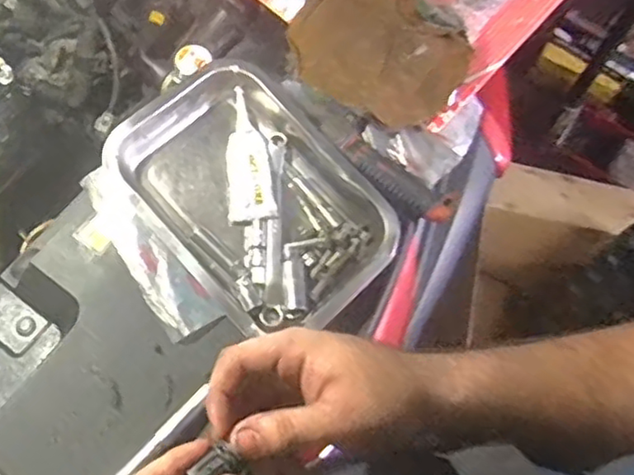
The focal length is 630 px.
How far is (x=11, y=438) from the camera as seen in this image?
0.493m

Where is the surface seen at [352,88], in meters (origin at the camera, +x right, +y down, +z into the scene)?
(0.035, -0.154, 0.663)

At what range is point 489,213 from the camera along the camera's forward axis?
1.467 m

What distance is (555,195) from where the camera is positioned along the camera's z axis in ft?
4.911

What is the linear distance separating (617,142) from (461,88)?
1.190m

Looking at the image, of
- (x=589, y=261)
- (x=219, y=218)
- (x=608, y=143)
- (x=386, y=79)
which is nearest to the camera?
(x=219, y=218)

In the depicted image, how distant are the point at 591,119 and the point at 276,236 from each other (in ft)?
4.525

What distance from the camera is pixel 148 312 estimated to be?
56.2cm

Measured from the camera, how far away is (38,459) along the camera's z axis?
495 mm

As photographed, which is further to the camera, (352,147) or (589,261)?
(589,261)

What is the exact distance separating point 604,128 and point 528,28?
3.751ft

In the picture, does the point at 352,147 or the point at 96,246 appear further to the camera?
the point at 352,147

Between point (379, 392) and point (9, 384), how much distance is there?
1.201 ft

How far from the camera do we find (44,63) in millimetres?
928

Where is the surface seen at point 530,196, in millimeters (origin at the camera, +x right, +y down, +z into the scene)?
(453, -90, 1460)

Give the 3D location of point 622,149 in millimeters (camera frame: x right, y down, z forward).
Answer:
(756, -224, 1725)

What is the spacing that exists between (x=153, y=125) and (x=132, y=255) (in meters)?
0.135

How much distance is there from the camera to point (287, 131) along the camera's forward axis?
0.632m

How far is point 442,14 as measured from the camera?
0.674 metres

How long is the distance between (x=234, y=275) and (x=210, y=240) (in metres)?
0.041

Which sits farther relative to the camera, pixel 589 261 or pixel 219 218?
pixel 589 261

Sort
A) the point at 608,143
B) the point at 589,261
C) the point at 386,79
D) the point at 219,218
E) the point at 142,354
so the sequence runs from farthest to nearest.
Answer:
the point at 608,143 → the point at 589,261 → the point at 386,79 → the point at 219,218 → the point at 142,354

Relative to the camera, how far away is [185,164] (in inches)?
24.21
